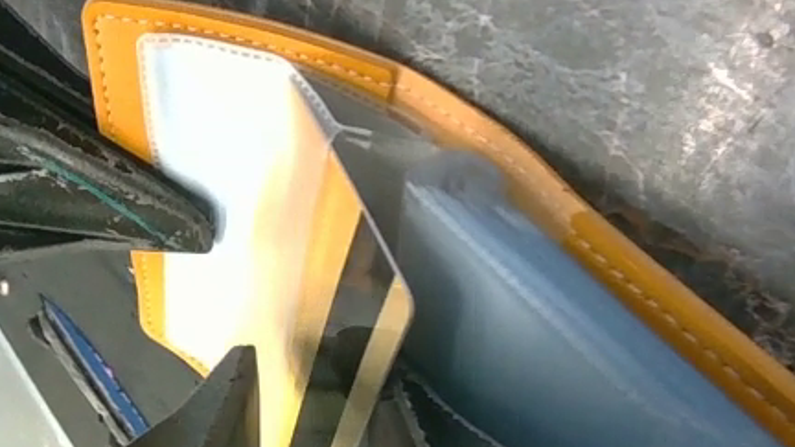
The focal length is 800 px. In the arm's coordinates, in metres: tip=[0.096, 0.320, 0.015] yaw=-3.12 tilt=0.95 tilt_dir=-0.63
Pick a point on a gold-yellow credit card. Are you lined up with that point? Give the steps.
Gold-yellow credit card: pixel (321, 324)
Spot straight below the gripper: (314, 360)
Error right in the picture ≈ 0.011 m
Error up in the picture ≈ 0.015 m
Picture right, in the arm's axes = (cos(yaw), sin(yaw)) = (cos(-3.12), sin(-3.12)) = (-1.000, -0.022)
Picture up, in the arm's axes = (-sin(yaw), cos(yaw)) = (0.022, -1.000)
Move = error right · picture right + error up · picture up = 0.011 · (-1.000, -0.022) + 0.015 · (0.022, -1.000) = (-0.011, -0.015) m
Target = tip + move = (0.096, 0.320) + (-0.011, -0.015) = (0.085, 0.305) m
Distance to move = √((-0.011)² + (-0.015)²) = 0.019 m
Lined up (within 0.02 m)? 0.019 < 0.02, so yes
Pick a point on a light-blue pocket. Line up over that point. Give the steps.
Light-blue pocket: pixel (578, 343)
Spot straight below the gripper: (314, 360)
Error right in the picture ≈ 0.058 m
Error up in the picture ≈ 0.029 m
Picture right, in the arm's axes = (cos(yaw), sin(yaw)) = (cos(-3.12), sin(-3.12)) = (-1.000, -0.022)
Picture up, in the arm's axes = (-sin(yaw), cos(yaw)) = (0.022, -1.000)
Move = error right · picture right + error up · picture up = 0.058 · (-1.000, -0.022) + 0.029 · (0.022, -1.000) = (-0.057, -0.030) m
Target = tip + move = (0.096, 0.320) + (-0.057, -0.030) = (0.039, 0.290) m
Distance to move = √((-0.057)² + (-0.030)²) = 0.064 m
Lined up before moving (within 0.02 m)? 0.064 ≥ 0.02, so no
